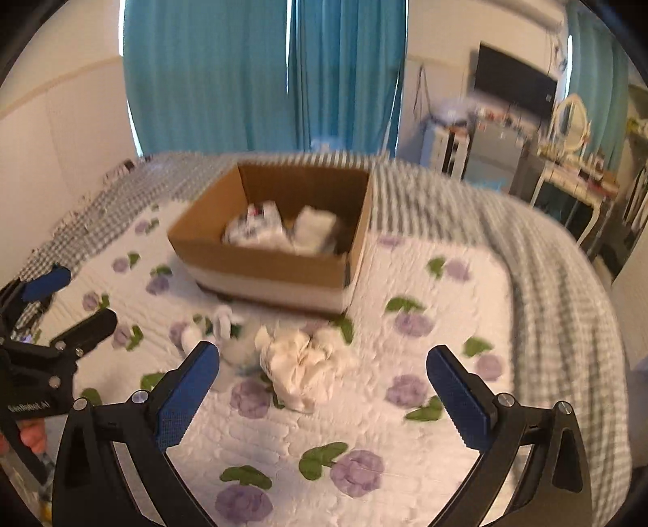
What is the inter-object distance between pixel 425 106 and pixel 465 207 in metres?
1.69

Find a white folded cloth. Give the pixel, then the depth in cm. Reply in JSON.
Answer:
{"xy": [314, 227], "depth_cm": 32.3}

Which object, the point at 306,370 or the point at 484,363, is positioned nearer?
the point at 306,370

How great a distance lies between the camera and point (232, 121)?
1.26 m

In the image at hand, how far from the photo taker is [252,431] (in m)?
0.20

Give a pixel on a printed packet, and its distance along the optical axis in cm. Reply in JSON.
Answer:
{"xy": [259, 227], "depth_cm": 28.8}

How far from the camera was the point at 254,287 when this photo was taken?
27.5 cm

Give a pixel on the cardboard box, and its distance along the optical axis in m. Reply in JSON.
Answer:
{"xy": [267, 268], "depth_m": 0.244}

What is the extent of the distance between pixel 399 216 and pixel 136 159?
3.156 feet

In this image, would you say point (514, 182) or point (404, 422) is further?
point (514, 182)

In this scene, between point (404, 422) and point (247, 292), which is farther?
point (247, 292)

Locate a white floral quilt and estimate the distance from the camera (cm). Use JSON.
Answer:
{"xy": [425, 316], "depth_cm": 29.4}

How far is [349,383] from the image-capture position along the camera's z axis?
9.64 inches

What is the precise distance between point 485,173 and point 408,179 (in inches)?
54.95

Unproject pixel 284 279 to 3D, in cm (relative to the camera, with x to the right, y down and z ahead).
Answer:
(-3.9, 0.7, 25.1)

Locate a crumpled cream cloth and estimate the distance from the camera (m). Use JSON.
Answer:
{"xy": [302, 365], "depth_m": 0.218}

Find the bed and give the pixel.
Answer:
(547, 260)

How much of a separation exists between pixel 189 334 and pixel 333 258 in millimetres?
188

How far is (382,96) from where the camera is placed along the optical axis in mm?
1664

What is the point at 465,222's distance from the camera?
1.388 feet

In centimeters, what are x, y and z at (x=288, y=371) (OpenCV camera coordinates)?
(-3.1, 8.6, 20.3)

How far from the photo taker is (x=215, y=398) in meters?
0.23

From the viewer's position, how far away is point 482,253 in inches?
14.24
